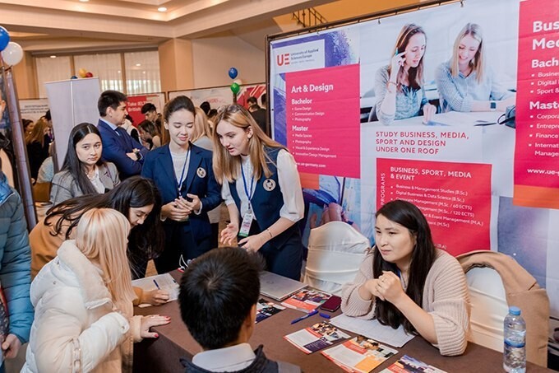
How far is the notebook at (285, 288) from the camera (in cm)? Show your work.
Opposite edges: (261, 272), (305, 286)
Physical size parallel to the image plane ≈ 20.9 cm
Apparent size = √((305 − 261)² + (286 − 272)²) = 46 px
Focal length ≈ 420 px
Distance from the camera = focal length × physical size ÷ apparent size = 420 × 20.9 ÷ 46 = 190.8 cm
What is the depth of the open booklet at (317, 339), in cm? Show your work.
Opposite edges: (284, 338), (350, 336)
Physical size parallel to the image plane ≈ 22.6 cm
Apparent size = √((350 − 284)² + (338 − 336)²) = 66 px
Distance from the camera = focal length × physical size ÷ apparent size = 420 × 22.6 ÷ 66 = 143.8 cm
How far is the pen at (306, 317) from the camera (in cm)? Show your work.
Opposite edges: (291, 323), (318, 310)
Physical size parallel to the image plane ≈ 11.4 cm
Apparent size = √((318 − 291)² + (323 − 310)²) = 30 px
Distance from the camera = focal length × physical size ÷ apparent size = 420 × 11.4 ÷ 30 = 159.6 cm
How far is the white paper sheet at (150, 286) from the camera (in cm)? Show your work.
Opposite edges: (134, 286), (173, 278)
Physical size parallel to the image plane ≈ 19.0 cm
Apparent size = √((173 − 134)² + (286 − 278)²) = 40 px
Distance from the camera = focal length × physical size ÷ apparent size = 420 × 19.0 ÷ 40 = 199.5 cm
